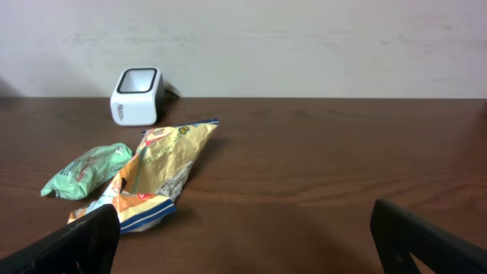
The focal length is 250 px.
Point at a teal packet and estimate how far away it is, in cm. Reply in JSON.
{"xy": [97, 166], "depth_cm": 34.1}
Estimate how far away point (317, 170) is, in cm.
36.8
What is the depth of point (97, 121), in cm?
52.2
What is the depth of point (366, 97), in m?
0.594
